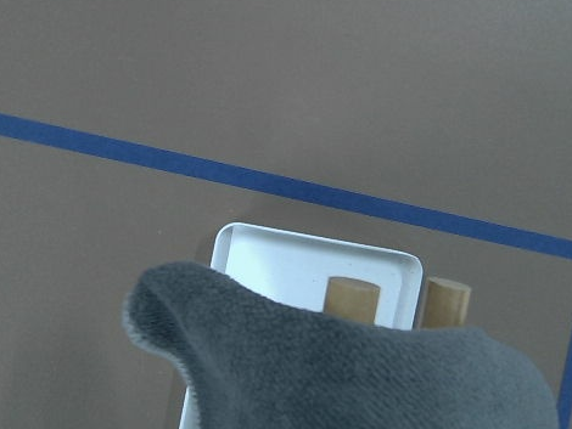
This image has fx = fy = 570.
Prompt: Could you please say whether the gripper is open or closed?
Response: Can't tell; the gripper isn't clearly visible

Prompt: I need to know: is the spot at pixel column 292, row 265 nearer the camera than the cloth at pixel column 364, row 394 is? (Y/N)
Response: N

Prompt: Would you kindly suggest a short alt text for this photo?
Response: Grey fabric partly covering a white tray

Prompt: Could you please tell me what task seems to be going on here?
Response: A grey cloth seems to be being moved over or near a tray, though the exact goal isn't clear.

